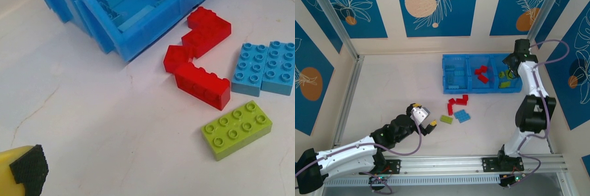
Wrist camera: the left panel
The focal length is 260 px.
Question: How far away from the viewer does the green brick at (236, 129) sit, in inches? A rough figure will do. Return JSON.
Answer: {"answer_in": 10}

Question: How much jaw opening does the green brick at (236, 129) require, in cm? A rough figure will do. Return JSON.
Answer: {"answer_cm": 4}

